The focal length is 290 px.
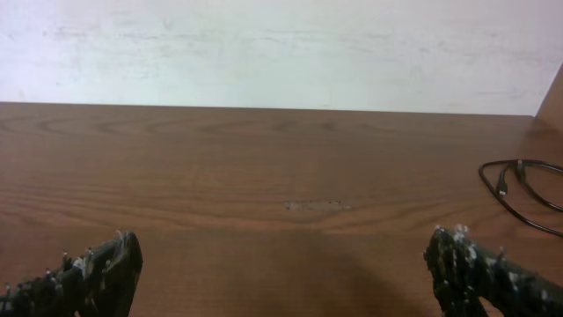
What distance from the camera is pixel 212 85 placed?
0.582 metres

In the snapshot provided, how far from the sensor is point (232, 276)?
0.271 metres

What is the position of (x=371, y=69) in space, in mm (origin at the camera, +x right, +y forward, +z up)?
(185, 566, 175)

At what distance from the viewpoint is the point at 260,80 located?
22.69 inches

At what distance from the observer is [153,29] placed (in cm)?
52.8

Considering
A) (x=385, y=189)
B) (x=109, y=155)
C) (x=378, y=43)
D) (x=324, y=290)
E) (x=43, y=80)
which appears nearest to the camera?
(x=324, y=290)

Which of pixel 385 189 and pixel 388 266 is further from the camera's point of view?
pixel 385 189

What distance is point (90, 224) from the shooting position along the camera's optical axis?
322 millimetres

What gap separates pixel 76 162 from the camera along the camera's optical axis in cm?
42.4

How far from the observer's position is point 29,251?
289 millimetres

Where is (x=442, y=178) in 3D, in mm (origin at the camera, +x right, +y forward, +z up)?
(237, 413, -31)

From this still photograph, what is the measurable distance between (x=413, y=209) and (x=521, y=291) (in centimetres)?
31.9

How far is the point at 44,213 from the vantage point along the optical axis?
0.334 meters

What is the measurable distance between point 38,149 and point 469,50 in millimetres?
784

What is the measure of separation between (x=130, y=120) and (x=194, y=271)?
38.7 cm

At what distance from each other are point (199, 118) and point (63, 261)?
0.337 m

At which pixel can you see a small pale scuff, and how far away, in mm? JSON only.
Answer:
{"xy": [318, 205], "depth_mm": 357}

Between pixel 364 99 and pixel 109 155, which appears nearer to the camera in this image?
pixel 109 155
